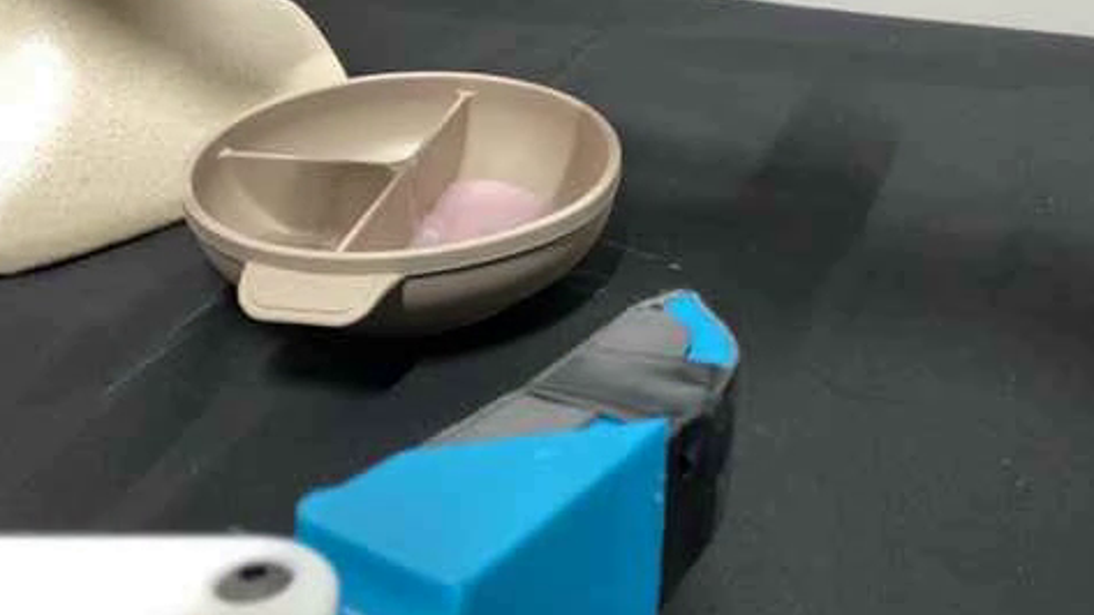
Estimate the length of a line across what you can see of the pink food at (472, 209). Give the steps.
Real size ≈ 5.2 cm
Opposite edges: (423, 221), (536, 195)
Size in pixels = √((536 − 423)² + (221 − 195)²) = 116 px
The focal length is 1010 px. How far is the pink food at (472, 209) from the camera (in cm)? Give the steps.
Distance from the camera = focal length × real size / size in pixels = 1010 × 5.2 / 116 = 45.3 cm
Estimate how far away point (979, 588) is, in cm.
27.2
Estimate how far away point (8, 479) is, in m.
0.315
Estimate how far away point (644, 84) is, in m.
0.557
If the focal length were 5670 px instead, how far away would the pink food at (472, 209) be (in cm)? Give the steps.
Distance from the camera = focal length × real size / size in pixels = 5670 × 5.2 / 116 = 254.2 cm
